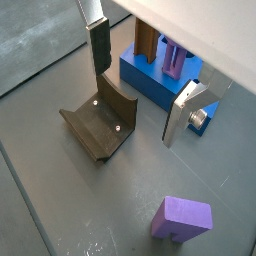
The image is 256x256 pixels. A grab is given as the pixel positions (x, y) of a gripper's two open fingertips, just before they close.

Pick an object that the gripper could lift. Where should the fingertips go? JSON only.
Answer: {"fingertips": [[179, 197], [180, 244]]}

